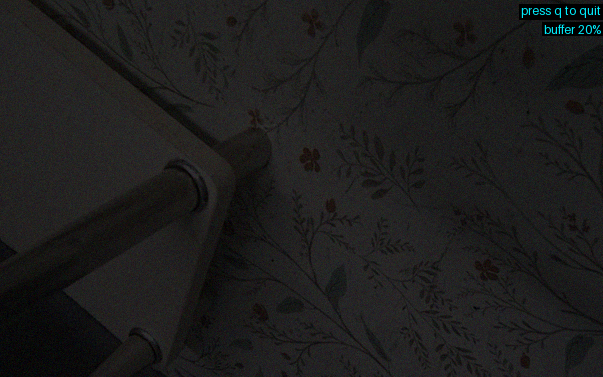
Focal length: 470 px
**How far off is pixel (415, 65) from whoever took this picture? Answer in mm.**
245mm

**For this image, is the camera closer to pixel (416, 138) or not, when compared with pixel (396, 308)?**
yes

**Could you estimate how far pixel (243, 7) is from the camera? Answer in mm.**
294mm

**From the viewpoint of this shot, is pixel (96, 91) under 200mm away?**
no

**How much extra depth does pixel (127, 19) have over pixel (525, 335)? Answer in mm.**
85mm

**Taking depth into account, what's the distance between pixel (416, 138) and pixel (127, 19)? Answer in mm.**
216mm

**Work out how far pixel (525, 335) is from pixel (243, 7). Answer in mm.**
250mm

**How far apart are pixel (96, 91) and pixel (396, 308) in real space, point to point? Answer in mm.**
219mm

